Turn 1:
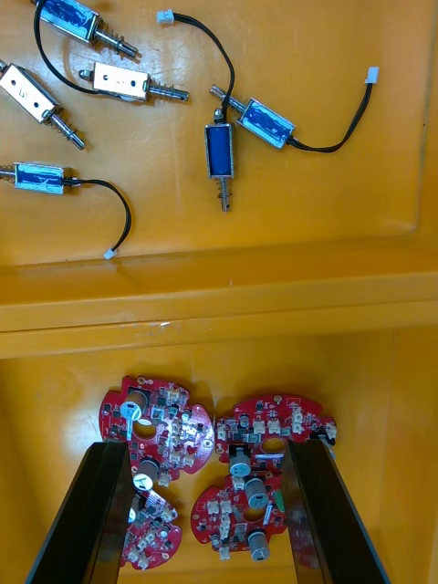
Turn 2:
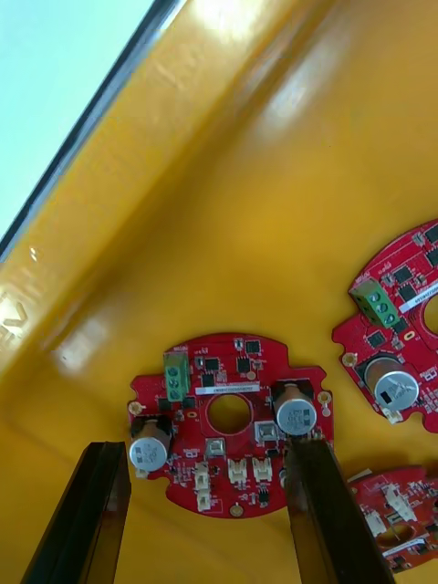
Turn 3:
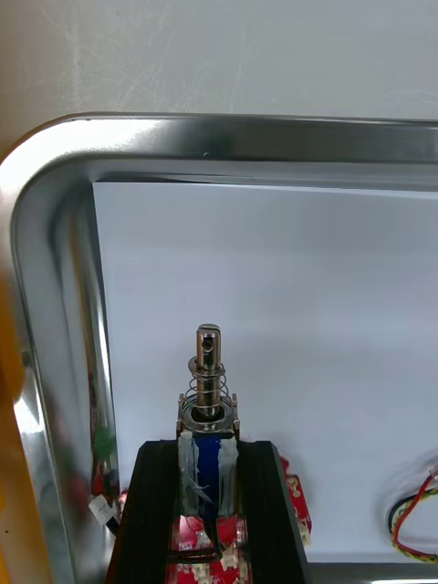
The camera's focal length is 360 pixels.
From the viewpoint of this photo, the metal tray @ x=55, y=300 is 5 in away.
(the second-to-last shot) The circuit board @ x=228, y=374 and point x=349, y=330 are 2 in apart.
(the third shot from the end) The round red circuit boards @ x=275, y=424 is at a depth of 10 in.
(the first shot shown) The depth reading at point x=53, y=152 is 9 in.
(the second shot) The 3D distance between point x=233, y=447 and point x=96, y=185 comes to 5 in.
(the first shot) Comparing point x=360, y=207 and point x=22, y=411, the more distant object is point x=22, y=411.
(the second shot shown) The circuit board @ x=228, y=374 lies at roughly 6 in from the camera.
